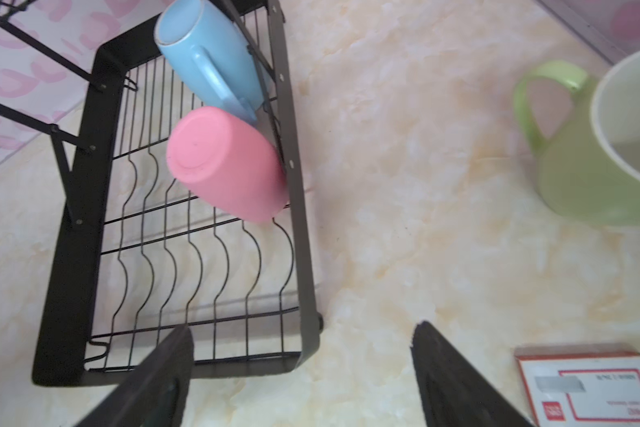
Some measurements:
The gripper needs to line up with the pale yellow-green mug at x=609, y=159; what side-to-side move does that take? right by 6.1 in
Robot, how far up or down in your own frame do you need to shift to line up with the pale yellow-green mug at x=609, y=159? up by 1.5 in
What's the remaining forward stroke to the pale yellow-green mug at x=609, y=159? 2.6 in
